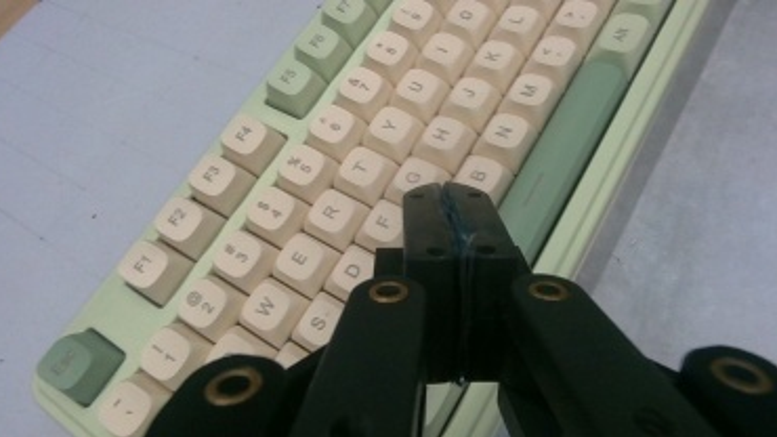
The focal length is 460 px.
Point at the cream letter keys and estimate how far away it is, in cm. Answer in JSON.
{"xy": [362, 175], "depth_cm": 15.7}
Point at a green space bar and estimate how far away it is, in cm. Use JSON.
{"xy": [568, 148], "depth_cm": 14.9}
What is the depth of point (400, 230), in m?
0.147
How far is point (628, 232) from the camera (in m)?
0.162
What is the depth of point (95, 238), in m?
0.212
